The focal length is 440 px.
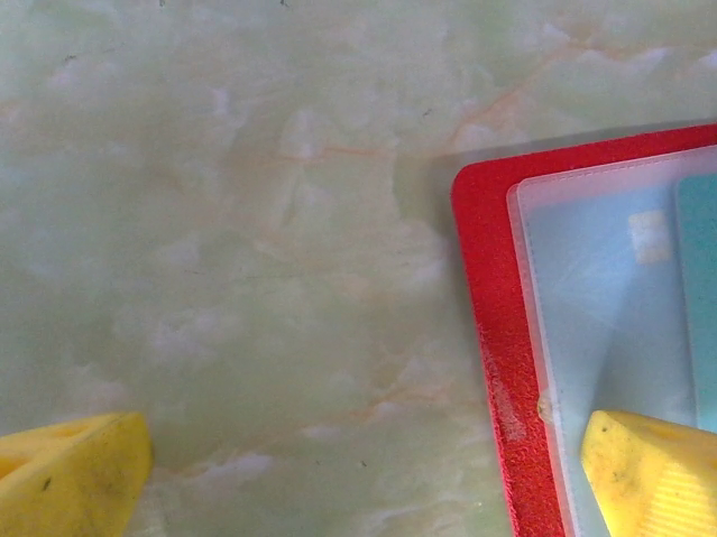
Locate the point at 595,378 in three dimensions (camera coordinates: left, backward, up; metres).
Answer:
(-0.052, -0.097, -0.024)

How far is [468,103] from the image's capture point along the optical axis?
10.4cm

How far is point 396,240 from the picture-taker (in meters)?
0.100

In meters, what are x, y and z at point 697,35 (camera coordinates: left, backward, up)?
(-0.083, -0.107, 0.057)

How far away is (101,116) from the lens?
3.95 inches

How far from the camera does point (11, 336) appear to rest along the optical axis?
0.314 ft

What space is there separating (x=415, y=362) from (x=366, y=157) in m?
0.048

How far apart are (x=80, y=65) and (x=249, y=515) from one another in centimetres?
10.9

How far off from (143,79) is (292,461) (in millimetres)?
93

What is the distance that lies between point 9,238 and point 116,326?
0.103 ft

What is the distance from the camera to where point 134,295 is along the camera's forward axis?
0.097 meters

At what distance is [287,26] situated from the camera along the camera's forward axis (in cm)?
10.4

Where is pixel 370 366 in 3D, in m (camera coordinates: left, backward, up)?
(-0.003, -0.098, -0.022)

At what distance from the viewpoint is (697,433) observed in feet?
0.246

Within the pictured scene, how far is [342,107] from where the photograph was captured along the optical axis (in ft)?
0.336

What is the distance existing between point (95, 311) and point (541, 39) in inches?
4.78

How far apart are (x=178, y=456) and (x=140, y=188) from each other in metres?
0.060

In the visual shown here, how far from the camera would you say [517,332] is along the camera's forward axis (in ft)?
0.317
